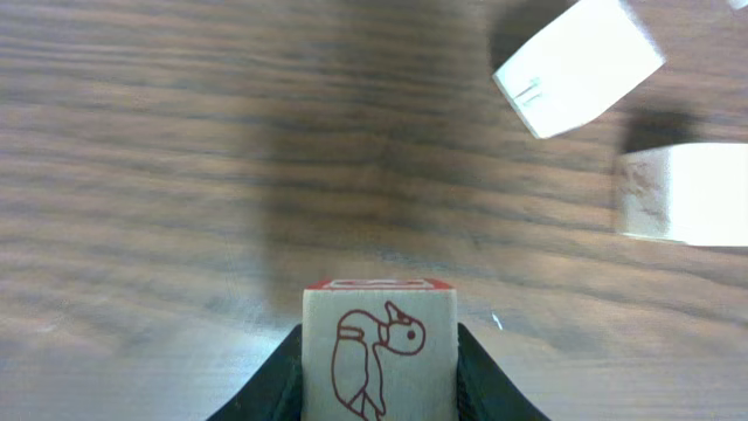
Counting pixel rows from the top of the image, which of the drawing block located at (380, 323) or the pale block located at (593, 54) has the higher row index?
The drawing block.

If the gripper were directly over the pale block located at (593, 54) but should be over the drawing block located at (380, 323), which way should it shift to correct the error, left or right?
Left.

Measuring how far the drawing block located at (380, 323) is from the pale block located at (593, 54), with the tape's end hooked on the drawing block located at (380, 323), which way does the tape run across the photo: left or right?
Right.

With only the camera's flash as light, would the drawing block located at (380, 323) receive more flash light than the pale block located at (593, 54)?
Yes.

